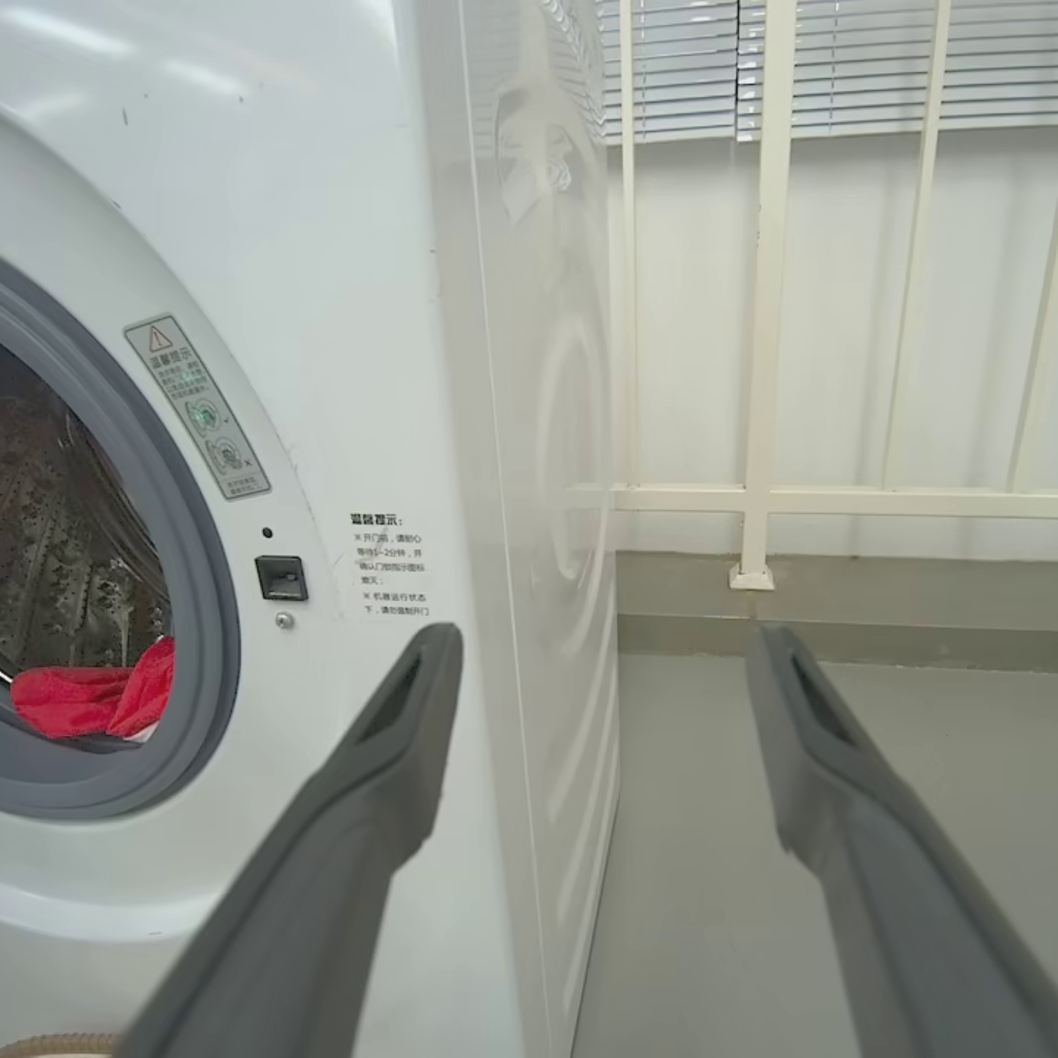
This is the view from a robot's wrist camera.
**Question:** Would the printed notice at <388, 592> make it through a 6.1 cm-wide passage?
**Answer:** yep

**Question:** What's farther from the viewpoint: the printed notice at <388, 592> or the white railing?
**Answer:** the white railing

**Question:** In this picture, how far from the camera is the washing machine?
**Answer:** around 28.9 cm

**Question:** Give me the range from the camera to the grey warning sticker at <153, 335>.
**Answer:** around 30.1 cm

